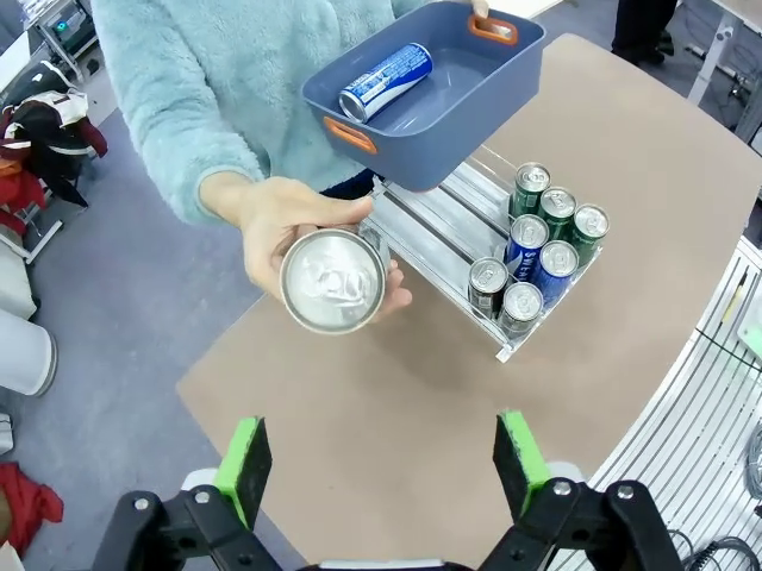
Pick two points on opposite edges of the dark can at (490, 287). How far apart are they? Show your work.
True size ≈ 4.5 cm
Opposite edges: (469, 281), (502, 291)
Apparent size = √((502 − 469)² + (291 − 281)²) = 34 px
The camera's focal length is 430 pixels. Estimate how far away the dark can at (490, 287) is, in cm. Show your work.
Depth = focal length × true size ÷ apparent size = 430 × 4.5 ÷ 34 = 56.9 cm
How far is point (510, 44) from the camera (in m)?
0.49
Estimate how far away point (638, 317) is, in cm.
60.7
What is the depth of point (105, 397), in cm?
168.0
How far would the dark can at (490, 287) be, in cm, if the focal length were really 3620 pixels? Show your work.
Depth = focal length × true size ÷ apparent size = 3620 × 4.5 ÷ 34 = 479.1 cm
